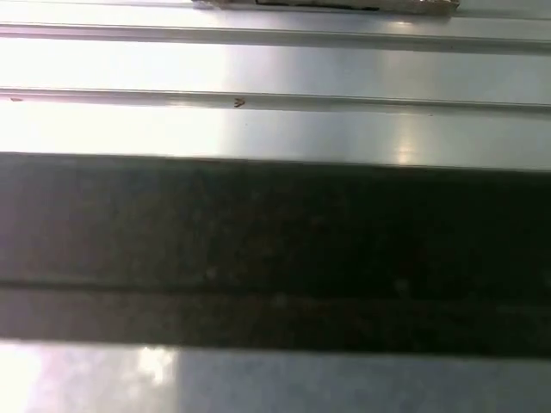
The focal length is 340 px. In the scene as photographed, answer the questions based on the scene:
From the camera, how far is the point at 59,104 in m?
0.20

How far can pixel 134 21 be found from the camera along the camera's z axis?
20.4 cm

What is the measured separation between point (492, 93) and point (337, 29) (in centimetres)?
10.0

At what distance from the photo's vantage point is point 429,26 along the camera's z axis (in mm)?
204

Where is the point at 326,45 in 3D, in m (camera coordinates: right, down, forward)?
(0.032, -0.099, 0.204)

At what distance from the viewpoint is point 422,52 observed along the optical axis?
7.99 inches

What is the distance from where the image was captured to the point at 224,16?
0.20 m

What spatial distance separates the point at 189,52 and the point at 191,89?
2.3 centimetres

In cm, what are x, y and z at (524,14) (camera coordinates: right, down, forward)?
(15.2, -11.9, 20.5)

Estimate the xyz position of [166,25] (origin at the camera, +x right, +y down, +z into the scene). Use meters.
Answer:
(-0.064, -0.111, 0.204)

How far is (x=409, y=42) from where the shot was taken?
0.20m

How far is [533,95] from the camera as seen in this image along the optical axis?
0.20m

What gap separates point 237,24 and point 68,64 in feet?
0.34

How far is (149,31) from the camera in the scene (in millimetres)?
204

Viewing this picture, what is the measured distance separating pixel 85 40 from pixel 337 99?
0.15m

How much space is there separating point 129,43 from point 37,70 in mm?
57

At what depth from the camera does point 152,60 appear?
0.20 metres

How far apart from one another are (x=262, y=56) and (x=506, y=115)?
0.490 feet
